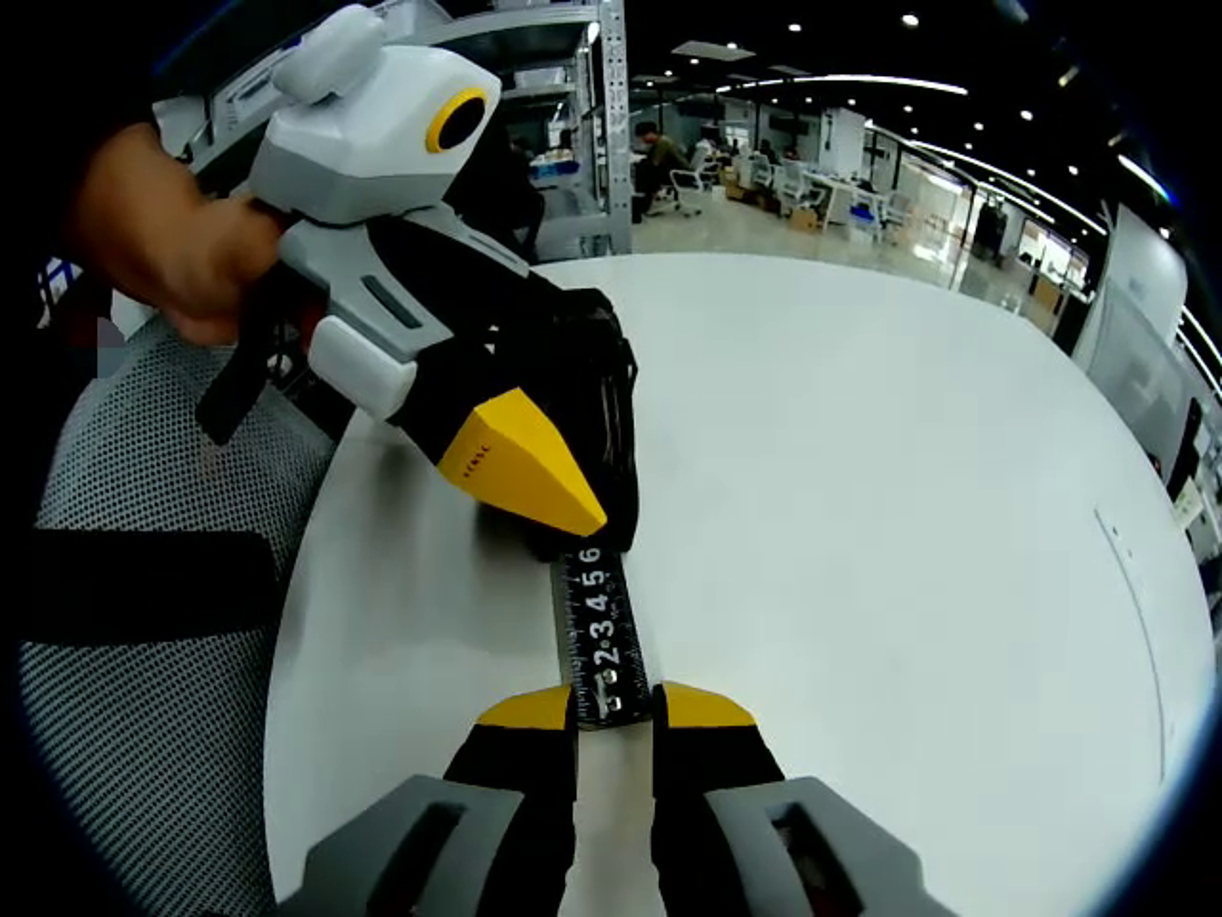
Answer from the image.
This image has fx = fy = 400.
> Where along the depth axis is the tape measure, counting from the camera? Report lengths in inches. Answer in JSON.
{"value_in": 5.5}
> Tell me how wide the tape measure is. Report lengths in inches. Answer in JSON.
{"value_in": 0.8}
